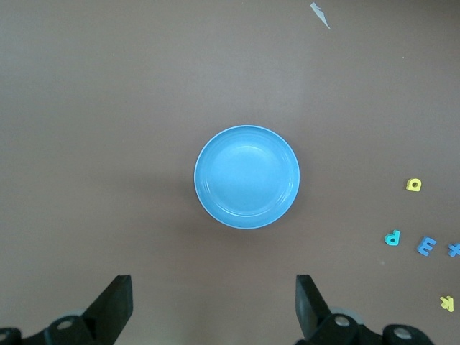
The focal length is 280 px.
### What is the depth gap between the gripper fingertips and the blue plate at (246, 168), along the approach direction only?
37.6 cm

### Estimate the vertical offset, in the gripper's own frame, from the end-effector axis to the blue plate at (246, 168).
up: 4.3 cm

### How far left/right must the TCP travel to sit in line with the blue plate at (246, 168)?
right: 3.8 cm

